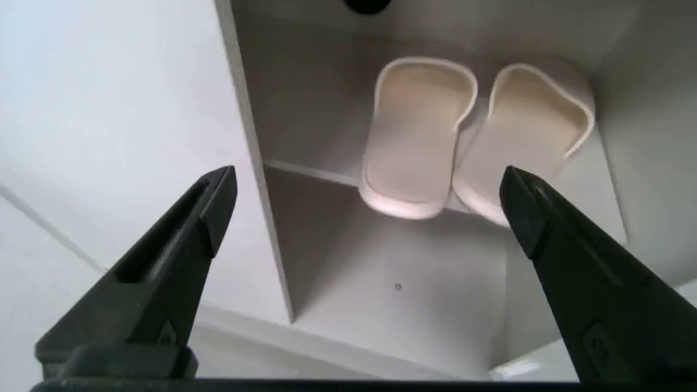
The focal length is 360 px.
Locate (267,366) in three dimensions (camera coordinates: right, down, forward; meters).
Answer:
(-0.089, 0.190, 0.395)

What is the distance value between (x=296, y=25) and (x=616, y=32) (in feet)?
1.131

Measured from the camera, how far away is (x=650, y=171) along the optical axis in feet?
0.910

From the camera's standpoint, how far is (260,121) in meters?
0.336

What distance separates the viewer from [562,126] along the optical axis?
12.92 inches

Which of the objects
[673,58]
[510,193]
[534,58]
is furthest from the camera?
[534,58]

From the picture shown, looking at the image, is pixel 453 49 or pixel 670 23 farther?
pixel 453 49

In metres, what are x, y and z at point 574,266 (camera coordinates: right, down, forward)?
(0.057, 0.018, 0.089)

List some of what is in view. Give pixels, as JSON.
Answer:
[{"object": "cream slippers", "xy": [419, 137]}]

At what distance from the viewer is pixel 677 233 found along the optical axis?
23.6cm

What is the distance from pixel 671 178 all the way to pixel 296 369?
382 mm

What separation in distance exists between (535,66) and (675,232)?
0.576 ft

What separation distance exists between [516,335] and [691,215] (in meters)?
0.258

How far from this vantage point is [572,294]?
0.293ft

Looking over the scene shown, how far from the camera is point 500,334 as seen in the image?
1.533 feet

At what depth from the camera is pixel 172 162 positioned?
8.83 inches

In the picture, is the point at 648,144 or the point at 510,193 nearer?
the point at 510,193

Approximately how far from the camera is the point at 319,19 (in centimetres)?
42.3
